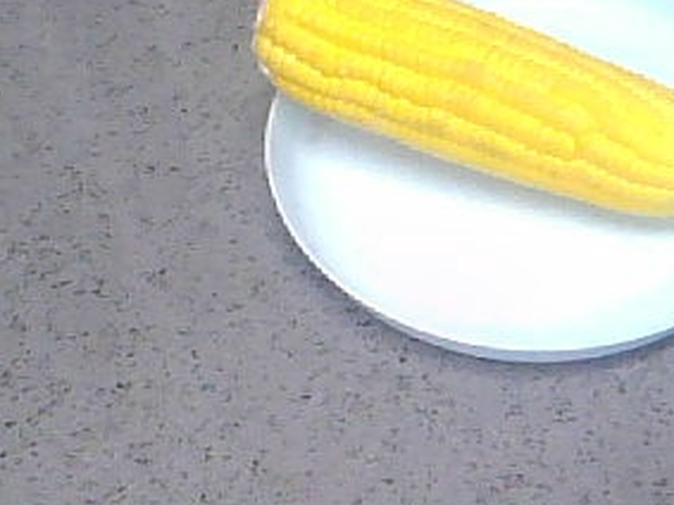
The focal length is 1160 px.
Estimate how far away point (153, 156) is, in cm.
42.5
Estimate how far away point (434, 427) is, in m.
0.355
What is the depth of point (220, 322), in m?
0.382
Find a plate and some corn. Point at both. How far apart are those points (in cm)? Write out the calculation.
Plate: pixel (494, 270), depth ≈ 38.1 cm
Corn: pixel (367, 46), depth ≈ 36.9 cm
Offset in the image plane ≈ 8.1 cm
Depth offset = 38.1 - 36.9 = 1.2 cm
Straight-line distance = sqrt(offset in the image plane^2 + depth offset^2) = sqrt(8.1^2 + 1.2^2) = 8.2 cm
